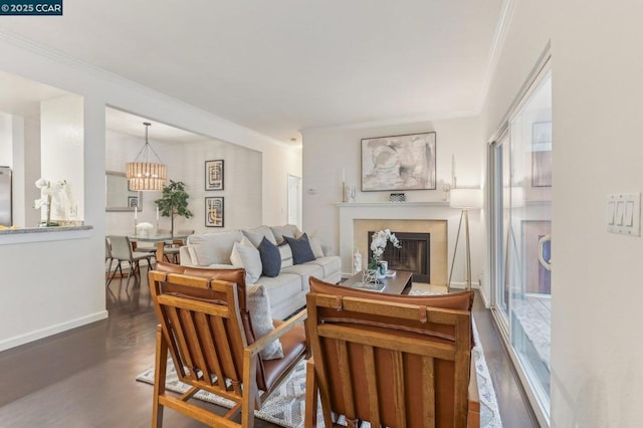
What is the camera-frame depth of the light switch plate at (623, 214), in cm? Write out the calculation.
Edges: (625, 192), (625, 234)
Real span across the view ≈ 11.9 cm
Span in pixels = 234 − 192 = 42 px
Focal length ≈ 320 px
Distance = focal length × real span / span in pixels = 320 × 11.9 / 42 = 90.7 cm
